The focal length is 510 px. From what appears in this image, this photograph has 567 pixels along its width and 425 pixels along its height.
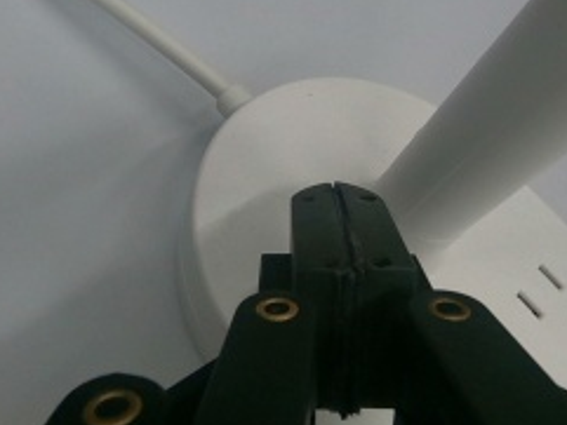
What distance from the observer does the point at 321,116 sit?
5.51 inches

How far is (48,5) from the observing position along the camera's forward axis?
0.169 meters

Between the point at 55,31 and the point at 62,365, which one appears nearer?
the point at 62,365

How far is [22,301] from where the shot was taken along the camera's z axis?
0.123 m

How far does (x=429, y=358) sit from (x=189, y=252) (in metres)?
0.067

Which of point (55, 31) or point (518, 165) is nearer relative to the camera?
point (518, 165)

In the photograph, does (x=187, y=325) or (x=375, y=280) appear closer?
(x=375, y=280)

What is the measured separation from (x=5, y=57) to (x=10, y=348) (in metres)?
0.090

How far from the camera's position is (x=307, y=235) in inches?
3.33

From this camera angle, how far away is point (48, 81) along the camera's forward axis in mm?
155

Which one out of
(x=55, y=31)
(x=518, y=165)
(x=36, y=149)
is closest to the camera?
(x=518, y=165)

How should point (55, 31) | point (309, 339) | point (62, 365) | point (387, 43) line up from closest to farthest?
point (309, 339)
point (62, 365)
point (55, 31)
point (387, 43)

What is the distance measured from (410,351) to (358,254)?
0.053ft

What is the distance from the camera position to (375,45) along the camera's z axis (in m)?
0.214

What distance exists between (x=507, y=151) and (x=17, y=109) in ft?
0.433

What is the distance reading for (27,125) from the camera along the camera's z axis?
14.6 centimetres

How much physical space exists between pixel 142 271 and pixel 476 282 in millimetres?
86

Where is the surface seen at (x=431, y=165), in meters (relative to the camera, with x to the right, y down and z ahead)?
(0.025, -0.008, 0.087)

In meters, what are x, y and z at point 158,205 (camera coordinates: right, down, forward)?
(-0.036, -0.002, 0.146)

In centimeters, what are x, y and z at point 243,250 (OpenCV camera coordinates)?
(-0.9, 0.8, 11.4)

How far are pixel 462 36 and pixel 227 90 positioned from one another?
0.140m

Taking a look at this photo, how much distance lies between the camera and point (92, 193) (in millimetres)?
142

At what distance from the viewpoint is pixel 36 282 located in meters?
0.126
